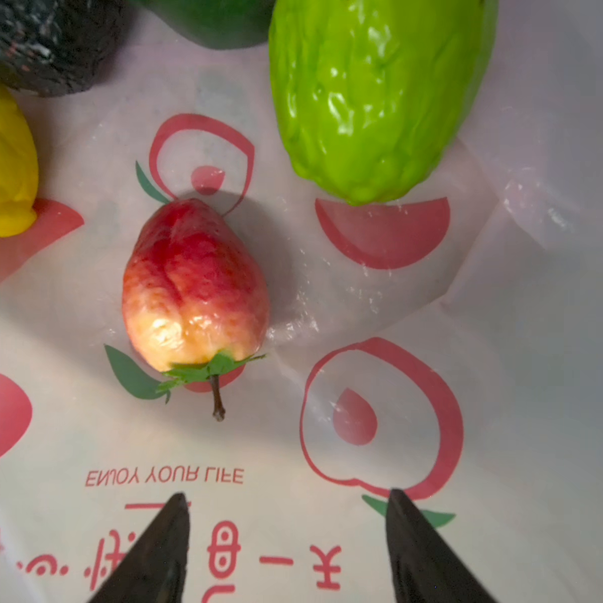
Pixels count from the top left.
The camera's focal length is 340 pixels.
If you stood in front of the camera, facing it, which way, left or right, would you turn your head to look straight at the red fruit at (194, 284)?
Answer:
Right
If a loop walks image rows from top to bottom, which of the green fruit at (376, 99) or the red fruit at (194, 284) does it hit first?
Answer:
The green fruit
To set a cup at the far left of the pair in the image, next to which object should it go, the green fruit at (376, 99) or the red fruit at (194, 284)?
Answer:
The red fruit
